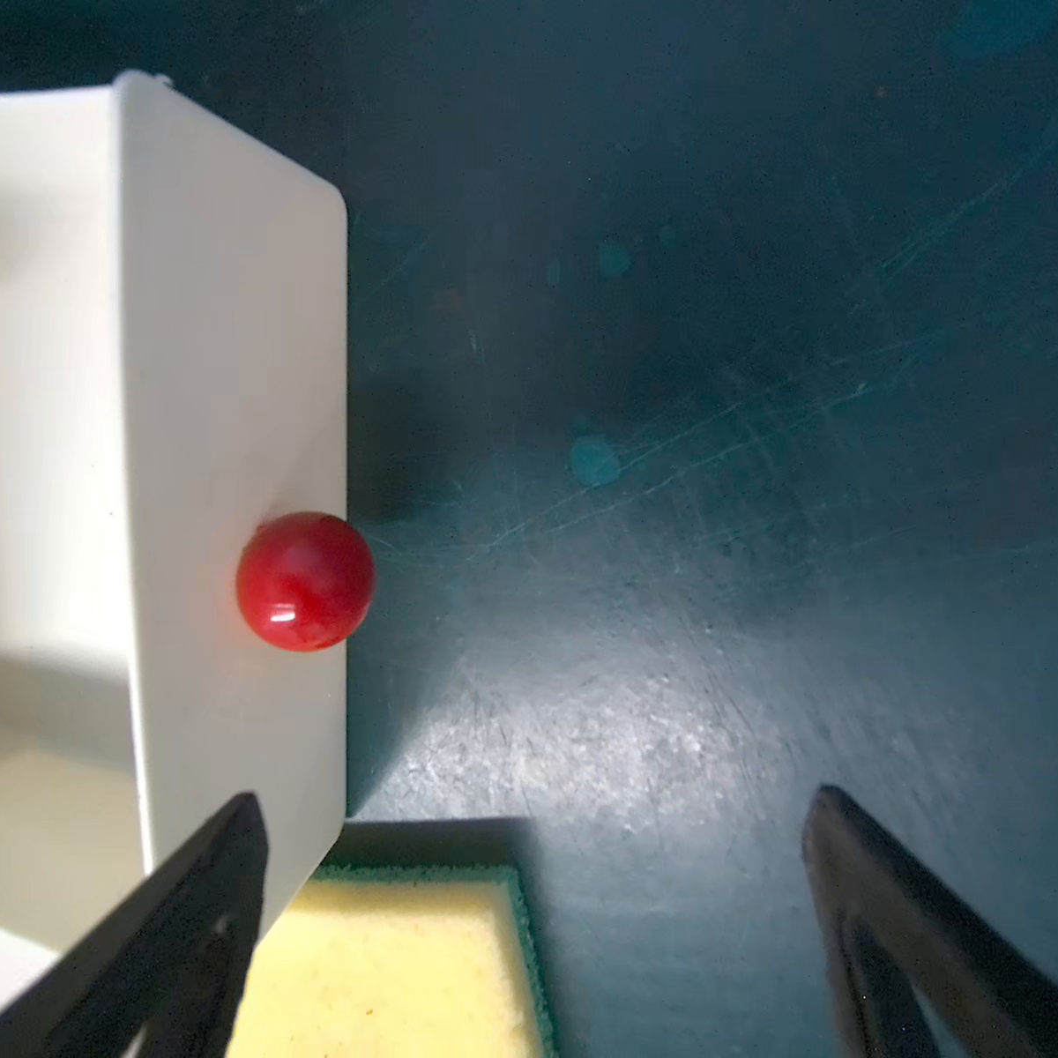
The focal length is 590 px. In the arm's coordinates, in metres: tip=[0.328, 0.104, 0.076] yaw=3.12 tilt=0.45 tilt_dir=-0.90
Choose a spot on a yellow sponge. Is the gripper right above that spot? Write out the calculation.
Yellow sponge: pixel (394, 964)
Going straight down, the gripper lands at: (599, 674)
Gap right in the picture ≈ -0.053 m
Gap up in the picture ≈ -0.080 m
Picture right, in the arm's axes = (cos(yaw), sin(yaw)) = (cos(3.12), sin(3.12)) = (-1.000, 0.022)
Picture up, in the arm's axes = (-sin(yaw), cos(yaw)) = (-0.022, -1.000)
Move = gap right · picture right + gap up · picture up = -0.053 · (-1.000, 0.022) + (-0.080) · (-0.022, -1.000) = (0.055, 0.079) m
Goal = tip + move = (0.328, 0.104) + (0.055, 0.079) = (0.383, 0.183) m
Length of the move = √(0.055² + 0.079²) = 0.096 m
Lined up (within 0.02 m)? 0.096 ≥ 0.02, so no
